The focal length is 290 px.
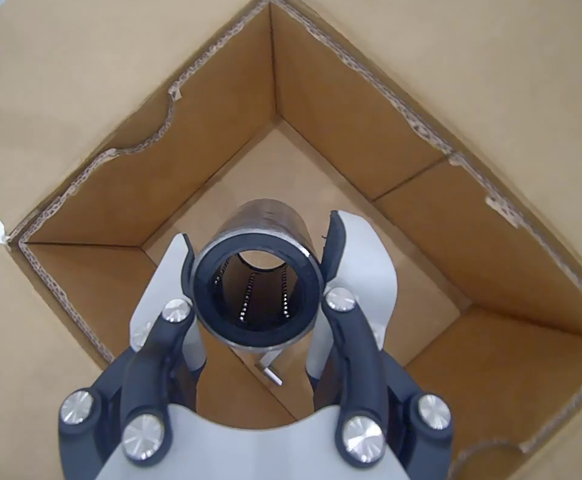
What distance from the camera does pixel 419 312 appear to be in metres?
0.310

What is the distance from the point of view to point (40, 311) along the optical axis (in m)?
0.156

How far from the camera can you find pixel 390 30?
155mm

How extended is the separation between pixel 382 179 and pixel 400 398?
8.17 inches

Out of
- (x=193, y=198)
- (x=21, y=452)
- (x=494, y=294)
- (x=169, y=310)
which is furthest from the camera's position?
(x=193, y=198)

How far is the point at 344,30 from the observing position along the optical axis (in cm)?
16.2

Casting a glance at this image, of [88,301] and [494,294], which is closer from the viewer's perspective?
[88,301]

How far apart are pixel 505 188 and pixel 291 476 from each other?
0.562ft

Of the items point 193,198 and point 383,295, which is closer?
point 383,295

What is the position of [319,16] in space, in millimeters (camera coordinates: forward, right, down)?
(163, 16, -131)

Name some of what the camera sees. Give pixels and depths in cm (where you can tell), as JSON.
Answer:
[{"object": "short metal cylinder", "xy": [268, 222]}, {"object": "cardboard box", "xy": [339, 110], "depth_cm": 21.7}]

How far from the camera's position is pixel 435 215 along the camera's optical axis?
0.233 metres

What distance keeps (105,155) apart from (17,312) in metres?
0.108

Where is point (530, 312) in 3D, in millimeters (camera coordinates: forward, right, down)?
(222, 181, 55)

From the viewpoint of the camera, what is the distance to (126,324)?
19.6 centimetres

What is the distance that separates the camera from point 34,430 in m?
0.142

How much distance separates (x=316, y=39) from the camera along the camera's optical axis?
169mm

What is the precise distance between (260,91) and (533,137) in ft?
0.653
